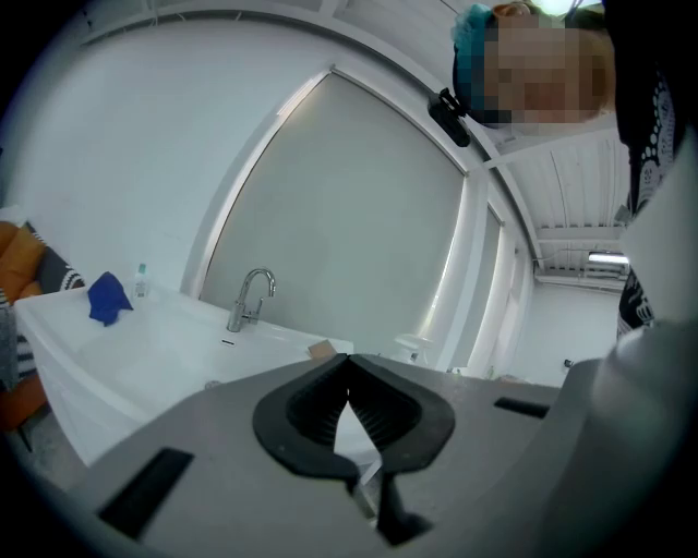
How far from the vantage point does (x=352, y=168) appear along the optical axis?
0.906 meters

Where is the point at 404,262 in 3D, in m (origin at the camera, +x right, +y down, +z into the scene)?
(0.407, -0.100, 1.116)

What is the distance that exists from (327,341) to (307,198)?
728 mm

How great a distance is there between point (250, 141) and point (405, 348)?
3.243ft

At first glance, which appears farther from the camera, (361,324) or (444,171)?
(444,171)

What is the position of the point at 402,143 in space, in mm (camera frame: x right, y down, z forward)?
(446, -1043, 1041)

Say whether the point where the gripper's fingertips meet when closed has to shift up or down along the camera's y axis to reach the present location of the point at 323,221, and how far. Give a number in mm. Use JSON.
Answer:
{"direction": "up", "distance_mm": 352}

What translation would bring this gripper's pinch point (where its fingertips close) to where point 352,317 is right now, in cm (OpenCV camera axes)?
(3.4, 20.2, 88.2)

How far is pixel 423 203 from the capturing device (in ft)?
3.786

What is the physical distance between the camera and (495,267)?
1758 millimetres

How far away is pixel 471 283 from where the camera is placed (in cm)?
120.4

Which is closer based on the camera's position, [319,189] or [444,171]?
[319,189]

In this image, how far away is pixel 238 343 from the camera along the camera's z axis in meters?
0.484

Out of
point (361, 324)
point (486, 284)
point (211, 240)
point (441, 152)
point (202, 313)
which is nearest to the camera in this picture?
point (202, 313)

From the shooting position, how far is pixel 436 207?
3.998ft

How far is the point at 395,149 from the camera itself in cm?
101.7

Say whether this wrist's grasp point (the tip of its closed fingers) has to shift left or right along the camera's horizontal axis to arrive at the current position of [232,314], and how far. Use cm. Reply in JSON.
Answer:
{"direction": "left", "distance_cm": 40.9}

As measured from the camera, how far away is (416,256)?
1.161 m

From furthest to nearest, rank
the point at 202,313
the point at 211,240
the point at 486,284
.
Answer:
the point at 486,284
the point at 211,240
the point at 202,313

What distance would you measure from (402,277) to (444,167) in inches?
46.03

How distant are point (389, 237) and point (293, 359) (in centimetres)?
89.2

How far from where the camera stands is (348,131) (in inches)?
34.29

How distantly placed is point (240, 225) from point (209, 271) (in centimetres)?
27.5

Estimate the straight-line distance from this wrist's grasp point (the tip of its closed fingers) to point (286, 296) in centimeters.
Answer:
78.4

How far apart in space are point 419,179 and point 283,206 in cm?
104.5

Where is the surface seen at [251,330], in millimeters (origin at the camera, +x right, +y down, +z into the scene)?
(-360, 209, 560)

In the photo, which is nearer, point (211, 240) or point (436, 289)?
point (211, 240)
